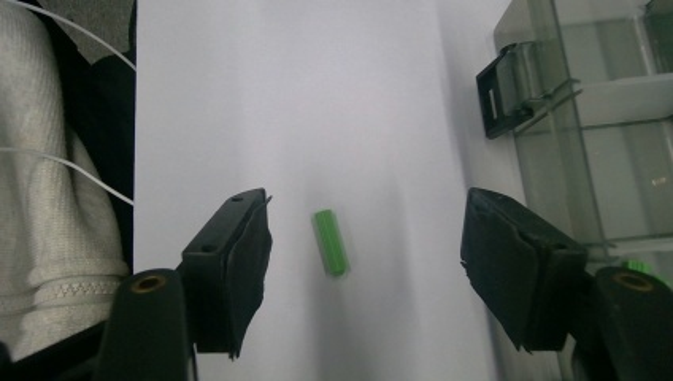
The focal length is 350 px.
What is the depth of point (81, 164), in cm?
21.1
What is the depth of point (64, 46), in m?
0.282
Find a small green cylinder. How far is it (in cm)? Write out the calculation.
Pixel: (332, 242)
Endpoints: (321, 210), (338, 274)
Apparent size = sqrt((338 - 321)^2 + (274 - 210)^2) = 66 px
Real size ≈ 2.5 cm
Depth = focal length * real size / apparent size = 350 * 2.5 / 66 = 13.3 cm
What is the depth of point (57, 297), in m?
0.157
